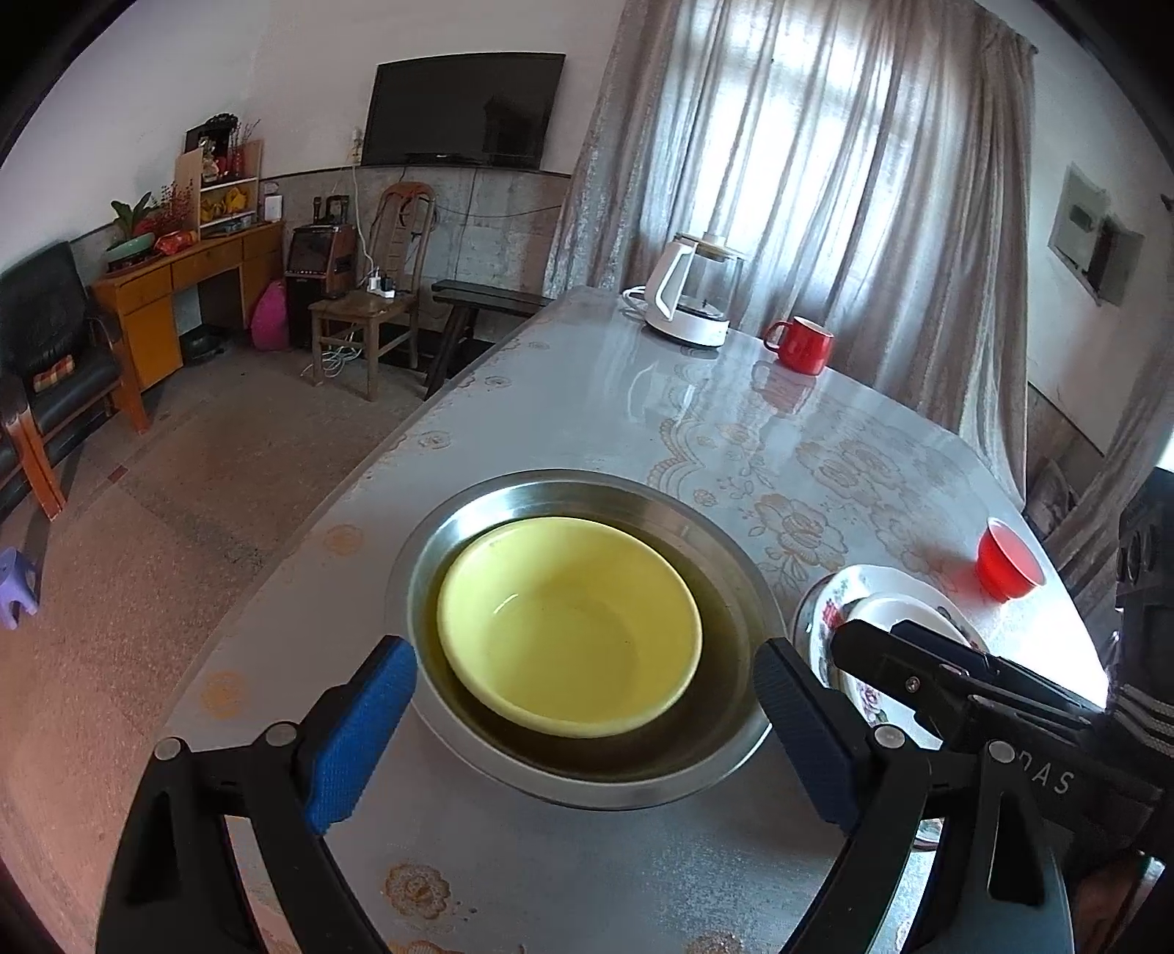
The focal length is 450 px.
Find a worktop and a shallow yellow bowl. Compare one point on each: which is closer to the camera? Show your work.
Worktop: at (587, 411), depth ≈ 41.6 cm
Shallow yellow bowl: at (569, 624), depth ≈ 22.3 cm
Depths: 22.3 < 41.6
Closer: shallow yellow bowl
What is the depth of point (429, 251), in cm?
186.0
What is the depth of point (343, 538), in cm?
24.4
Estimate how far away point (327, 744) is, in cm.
6.5
